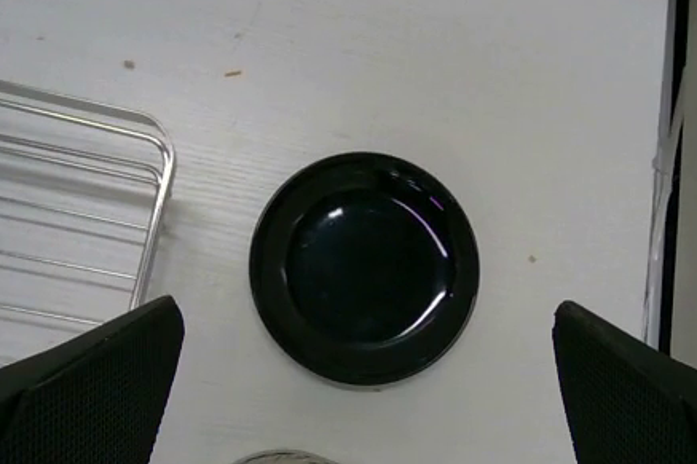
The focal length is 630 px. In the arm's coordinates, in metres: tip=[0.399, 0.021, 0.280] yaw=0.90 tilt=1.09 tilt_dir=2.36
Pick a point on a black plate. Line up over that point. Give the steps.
Black plate: at (362, 249)
Going straight down, the gripper lands at: (296, 342)
Error right in the picture ≈ 0.042 m
Error up in the picture ≈ 0.061 m
Picture right, in the arm's axes = (cos(yaw), sin(yaw)) = (cos(0.90), sin(0.90)) = (0.622, 0.783)
Picture up, in the arm's axes = (-sin(yaw), cos(yaw)) = (-0.783, 0.622)
Move = error right * picture right + error up * picture up = 0.042 * (0.622, 0.783) + 0.061 * (-0.783, 0.622) = (-0.022, 0.071) m
New position = tip + move = (0.399, 0.021) + (-0.022, 0.071) = (0.377, 0.092) m
Length of the move = sqrt((-0.022)^2 + 0.071^2) = 0.074 m
Lined up before moving (within 0.02 m)? 0.074 >= 0.02, so no
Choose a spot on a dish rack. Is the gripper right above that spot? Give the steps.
Dish rack: at (26, 195)
Going straight down, the gripper lands at: (296, 342)
Error right in the picture ≈ -0.168 m
Error up in the picture ≈ 0.086 m
Picture right, in the arm's axes = (cos(yaw), sin(yaw)) = (cos(0.90), sin(0.90)) = (0.622, 0.783)
Picture up, in the arm's axes = (-sin(yaw), cos(yaw)) = (-0.783, 0.622)
Move = error right * picture right + error up * picture up = -0.168 * (0.622, 0.783) + 0.086 * (-0.783, 0.622) = (-0.172, -0.078) m
New position = tip + move = (0.399, 0.021) + (-0.172, -0.078) = (0.227, -0.057) m
Length of the move = sqrt((-0.172)^2 + (-0.078)^2) = 0.189 m
Lined up (within 0.02 m)? 0.189 >= 0.02, so no
